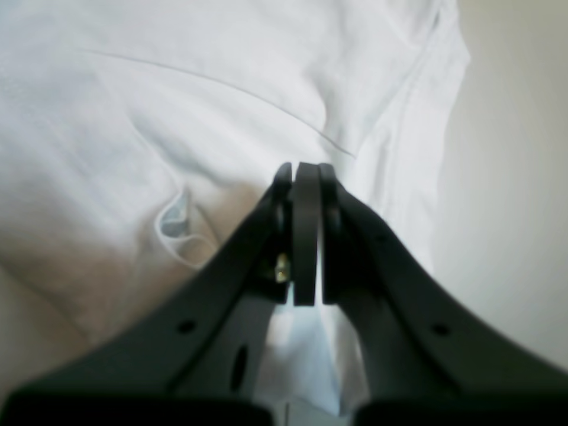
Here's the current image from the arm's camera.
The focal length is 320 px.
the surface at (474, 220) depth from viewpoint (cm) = 19.1
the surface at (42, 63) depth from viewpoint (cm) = 15.1
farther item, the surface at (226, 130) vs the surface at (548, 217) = surface at (548, 217)
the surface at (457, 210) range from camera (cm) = 18.9
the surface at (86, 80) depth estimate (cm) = 15.4
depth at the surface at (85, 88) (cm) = 15.4
